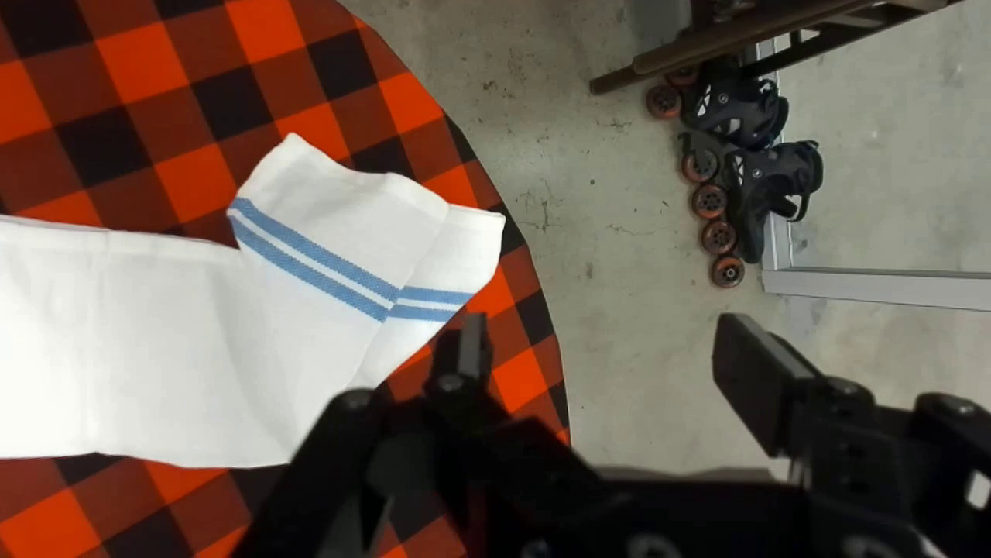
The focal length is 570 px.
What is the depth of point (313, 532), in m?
0.08
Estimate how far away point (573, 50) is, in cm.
131.0
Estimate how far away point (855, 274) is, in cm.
131.8
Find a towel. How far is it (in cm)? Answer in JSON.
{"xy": [183, 343], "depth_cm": 36.2}
